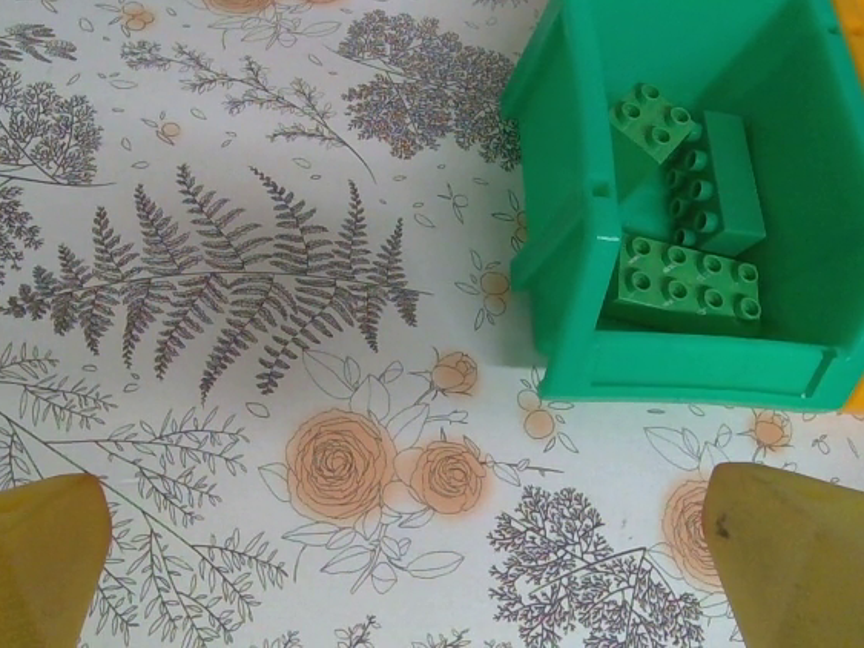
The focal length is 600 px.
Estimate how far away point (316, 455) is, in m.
0.220
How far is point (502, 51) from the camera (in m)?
0.313
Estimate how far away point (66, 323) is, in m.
0.223
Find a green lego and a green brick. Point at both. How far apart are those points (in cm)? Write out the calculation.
Green lego: at (714, 206), depth ≈ 25.7 cm
Green brick: at (652, 126), depth ≈ 25.4 cm
Gap across the image ≈ 4.4 cm
Depth gap = 25.7 - 25.4 = 0.3 cm
Straight-line distance = √(gap across the image² + depth gap²) = √(4.4² + 0.3²) = 4.4 cm
